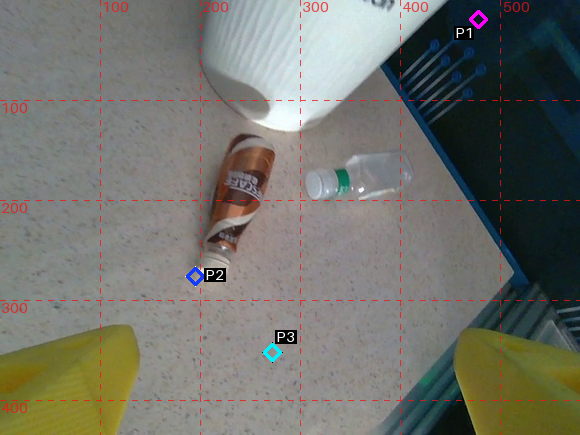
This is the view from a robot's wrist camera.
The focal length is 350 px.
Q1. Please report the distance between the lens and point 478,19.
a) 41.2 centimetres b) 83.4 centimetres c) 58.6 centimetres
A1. c

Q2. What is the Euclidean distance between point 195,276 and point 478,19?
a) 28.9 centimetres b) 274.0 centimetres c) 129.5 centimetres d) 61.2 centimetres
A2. d

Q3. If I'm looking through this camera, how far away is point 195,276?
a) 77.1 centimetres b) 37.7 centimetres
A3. b

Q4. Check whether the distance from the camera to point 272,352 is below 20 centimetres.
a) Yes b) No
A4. b

